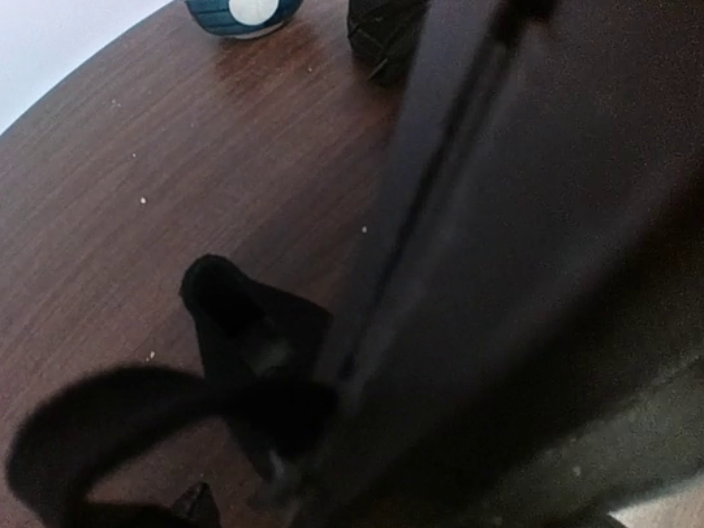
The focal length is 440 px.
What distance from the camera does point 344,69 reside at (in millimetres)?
312

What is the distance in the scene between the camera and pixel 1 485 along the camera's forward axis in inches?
6.91

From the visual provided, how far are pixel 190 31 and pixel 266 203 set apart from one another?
277 millimetres

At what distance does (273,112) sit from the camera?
0.294 m

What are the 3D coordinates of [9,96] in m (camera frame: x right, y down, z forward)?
(-0.399, -0.202, 0.381)

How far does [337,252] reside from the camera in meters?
0.227

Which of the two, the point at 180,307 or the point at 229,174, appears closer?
the point at 180,307

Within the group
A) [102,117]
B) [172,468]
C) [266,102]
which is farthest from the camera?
[102,117]

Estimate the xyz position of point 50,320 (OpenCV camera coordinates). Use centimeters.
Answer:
(-19.0, 3.4, 22.9)

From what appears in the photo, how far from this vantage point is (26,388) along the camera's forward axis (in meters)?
0.207

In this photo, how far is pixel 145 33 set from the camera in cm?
41.7

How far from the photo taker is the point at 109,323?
8.75 inches

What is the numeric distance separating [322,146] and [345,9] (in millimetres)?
194

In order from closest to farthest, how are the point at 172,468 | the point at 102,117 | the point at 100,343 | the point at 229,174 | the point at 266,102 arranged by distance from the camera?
the point at 172,468, the point at 100,343, the point at 229,174, the point at 266,102, the point at 102,117

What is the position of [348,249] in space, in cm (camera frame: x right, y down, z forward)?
(-0.2, -0.8, 22.8)

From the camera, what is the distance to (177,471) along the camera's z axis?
0.176 metres

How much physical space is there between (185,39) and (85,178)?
0.621 feet

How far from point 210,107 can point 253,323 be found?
227 mm

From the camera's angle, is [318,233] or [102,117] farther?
[102,117]

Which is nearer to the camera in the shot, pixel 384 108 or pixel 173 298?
pixel 173 298

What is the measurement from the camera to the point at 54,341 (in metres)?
0.221

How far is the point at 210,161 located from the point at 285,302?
159mm

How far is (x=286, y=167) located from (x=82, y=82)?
1.009 ft
